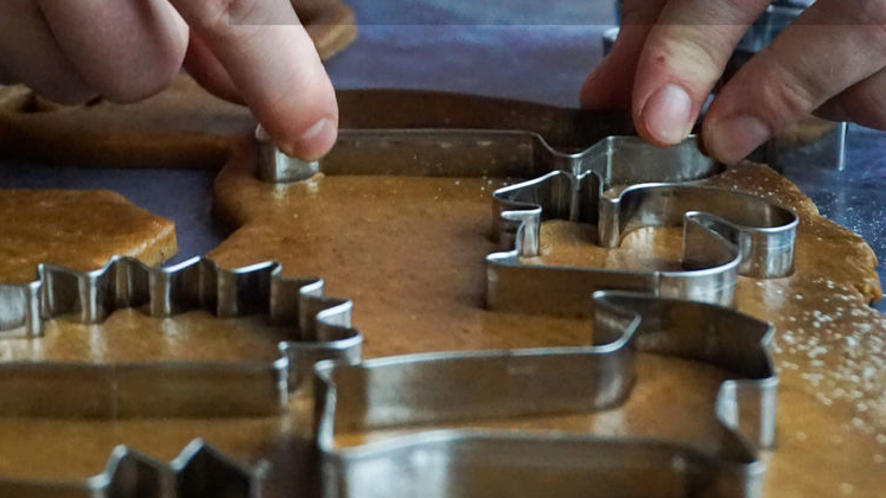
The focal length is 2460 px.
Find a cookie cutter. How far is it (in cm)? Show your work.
Pixel: (548, 459)
Opposite edges: (319, 449), (776, 408)
Apparent size = √((776 − 319)² + (449 − 408)²) = 459 px
True size ≈ 8.0 cm
Depth = focal length × true size ÷ apparent size = 2460 × 8.0 ÷ 459 = 42.9 cm
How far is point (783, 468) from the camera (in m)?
0.445
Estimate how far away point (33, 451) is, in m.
0.446
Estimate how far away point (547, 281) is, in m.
0.497
